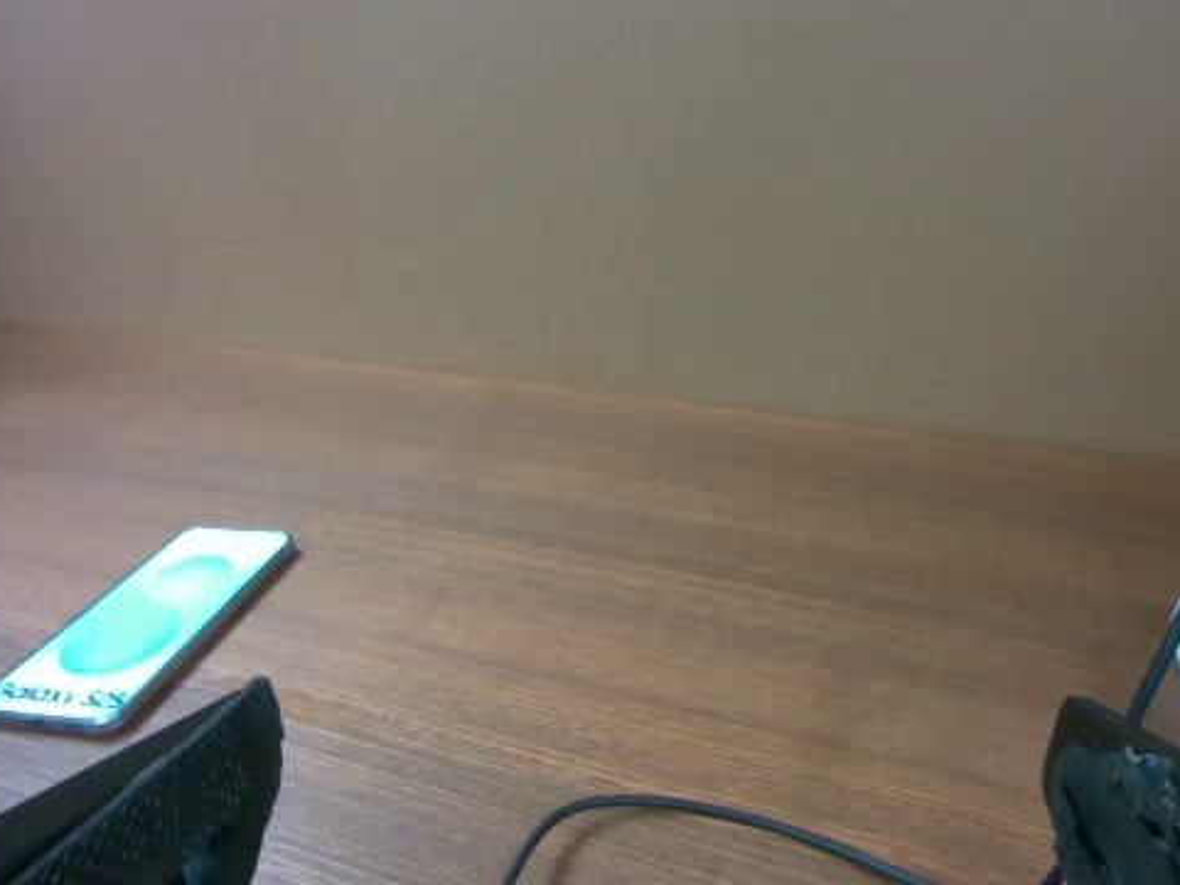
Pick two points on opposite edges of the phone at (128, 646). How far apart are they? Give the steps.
Physical size ≈ 14.2 cm
Endpoints: (30, 727), (270, 531)
Apparent size = √((270 − 30)² + (727 − 531)²) = 310 px
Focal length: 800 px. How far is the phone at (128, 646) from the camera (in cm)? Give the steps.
Distance from the camera = focal length × physical size ÷ apparent size = 800 × 14.2 ÷ 310 = 36.6 cm
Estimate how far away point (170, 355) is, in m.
0.732
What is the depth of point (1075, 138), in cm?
49.8
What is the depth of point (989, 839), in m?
0.287
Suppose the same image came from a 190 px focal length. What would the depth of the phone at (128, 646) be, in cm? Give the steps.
Distance from the camera = focal length × physical size ÷ apparent size = 190 × 14.2 ÷ 310 = 8.7 cm
